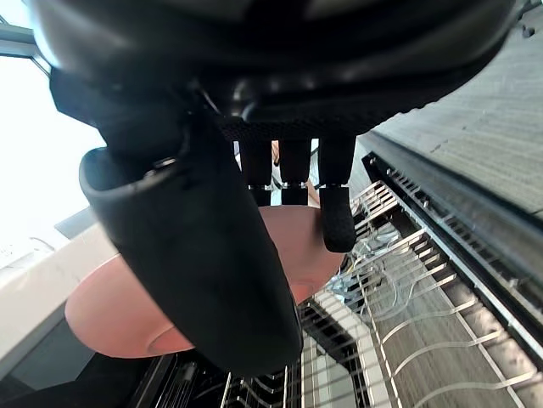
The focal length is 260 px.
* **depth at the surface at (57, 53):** 4 cm
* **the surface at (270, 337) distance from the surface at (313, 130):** 7 cm
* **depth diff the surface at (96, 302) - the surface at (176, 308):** 6 cm
